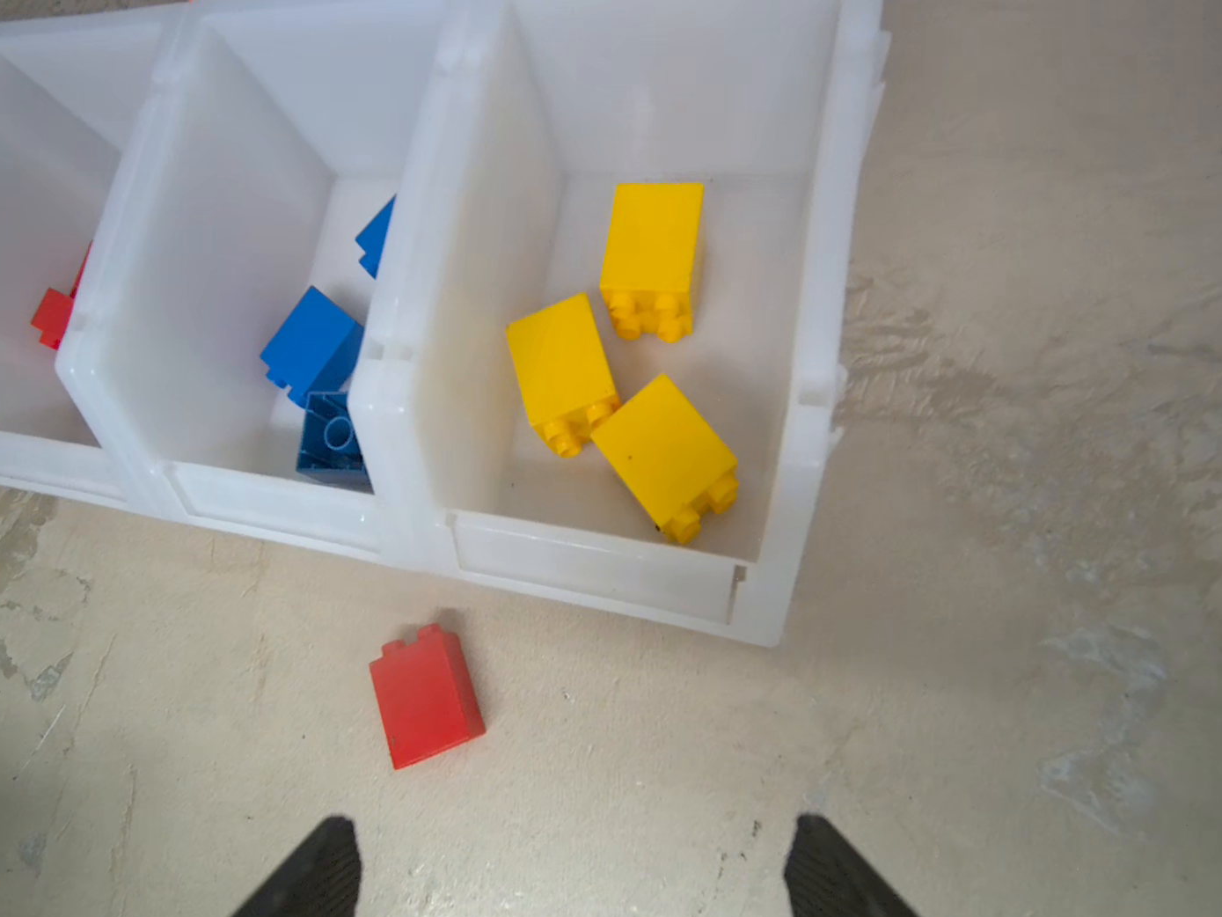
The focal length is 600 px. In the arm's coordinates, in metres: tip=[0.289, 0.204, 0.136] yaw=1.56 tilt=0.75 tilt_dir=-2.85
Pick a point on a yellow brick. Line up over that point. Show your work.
Yellow brick: pixel (674, 464)
Where the gripper would land: (660, 761)
Error right in the picture ≈ 0.013 m
Error up in the picture ≈ 0.089 m
Picture right, in the arm's axes = (cos(yaw), sin(yaw)) = (cos(1.56), sin(1.56)) = (0.011, 1.000)
Picture up, in the arm's axes = (-sin(yaw), cos(yaw)) = (-1.000, 0.011)
Move = error right · picture right + error up · picture up = 0.013 · (0.011, 1.000) + 0.089 · (-1.000, 0.011) = (-0.089, 0.014) m
New position = tip + move = (0.289, 0.204) + (-0.089, 0.014) = (0.200, 0.218) m
Distance to move = √((-0.089)² + 0.014²) = 0.090 m
Lined up already (within 0.02 m)? 0.090 ≥ 0.02, so no
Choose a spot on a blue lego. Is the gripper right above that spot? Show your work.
Blue lego: pixel (310, 354)
Where the gripper would land: (660, 761)
Error right in the picture ≈ -0.141 m
Error up in the picture ≈ 0.153 m
Picture right, in the arm's axes = (cos(yaw), sin(yaw)) = (cos(1.56), sin(1.56)) = (0.011, 1.000)
Picture up, in the arm's axes = (-sin(yaw), cos(yaw)) = (-1.000, 0.011)
Move = error right · picture right + error up · picture up = -0.141 · (0.011, 1.000) + 0.153 · (-1.000, 0.011) = (-0.155, -0.139) m
New position = tip + move = (0.289, 0.204) + (-0.155, -0.139) = (0.134, 0.065) m
Distance to move = √((-0.155)² + (-0.139)²) = 0.208 m
Lined up (within 0.02 m)? 0.208 ≥ 0.02, so no
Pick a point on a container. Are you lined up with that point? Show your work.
Container: pixel (52, 85)
Where the gripper would land: (660, 761)
Error right in the picture ≈ -0.256 m
Error up in the picture ≈ 0.271 m
Picture right, in the arm's axes = (cos(yaw), sin(yaw)) = (cos(1.56), sin(1.56)) = (0.011, 1.000)
Picture up, in the arm's axes = (-sin(yaw), cos(yaw)) = (-1.000, 0.011)
Move = error right · picture right + error up · picture up = -0.256 · (0.011, 1.000) + 0.271 · (-1.000, 0.011) = (-0.274, -0.253) m
New position = tip + move = (0.289, 0.204) + (-0.274, -0.253) = (0.015, -0.049) m
Distance to move = √((-0.274)² + (-0.253)²) = 0.373 m
Lined up (within 0.02 m)? 0.373 ≥ 0.02, so no
